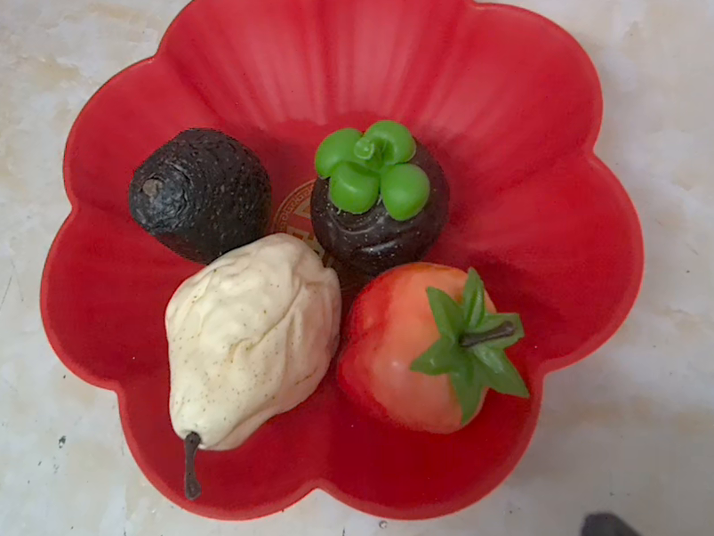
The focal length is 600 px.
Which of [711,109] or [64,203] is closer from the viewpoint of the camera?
[711,109]

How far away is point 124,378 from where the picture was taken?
242mm

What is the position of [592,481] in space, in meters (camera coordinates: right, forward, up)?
(0.092, 0.259, -0.078)

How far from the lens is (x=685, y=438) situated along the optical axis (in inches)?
10.26

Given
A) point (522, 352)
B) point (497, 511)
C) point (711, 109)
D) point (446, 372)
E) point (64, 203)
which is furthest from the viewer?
point (64, 203)

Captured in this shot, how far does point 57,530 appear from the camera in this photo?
10.63 inches

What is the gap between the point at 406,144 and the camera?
0.823 ft

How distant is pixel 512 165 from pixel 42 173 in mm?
267

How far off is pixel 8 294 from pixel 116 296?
0.294 ft

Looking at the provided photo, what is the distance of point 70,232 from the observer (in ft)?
0.871

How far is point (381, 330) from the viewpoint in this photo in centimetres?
22.3

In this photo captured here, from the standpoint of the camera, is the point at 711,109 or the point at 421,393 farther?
the point at 711,109

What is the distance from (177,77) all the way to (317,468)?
7.76 inches

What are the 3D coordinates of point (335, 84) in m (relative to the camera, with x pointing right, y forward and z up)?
(-0.014, 0.324, 0.095)

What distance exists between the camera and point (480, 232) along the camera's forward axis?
0.956 ft

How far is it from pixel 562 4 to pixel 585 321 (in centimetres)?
19.0

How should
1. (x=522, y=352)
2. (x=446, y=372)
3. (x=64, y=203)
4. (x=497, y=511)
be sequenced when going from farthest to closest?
(x=64, y=203) > (x=497, y=511) > (x=522, y=352) > (x=446, y=372)

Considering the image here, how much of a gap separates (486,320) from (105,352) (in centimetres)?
15.9

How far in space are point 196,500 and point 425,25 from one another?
0.753 feet

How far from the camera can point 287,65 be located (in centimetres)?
32.0

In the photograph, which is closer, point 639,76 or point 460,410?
point 460,410

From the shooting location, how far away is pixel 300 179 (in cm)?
31.8

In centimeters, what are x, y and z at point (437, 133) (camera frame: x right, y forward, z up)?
(4.0, 31.2, 6.6)
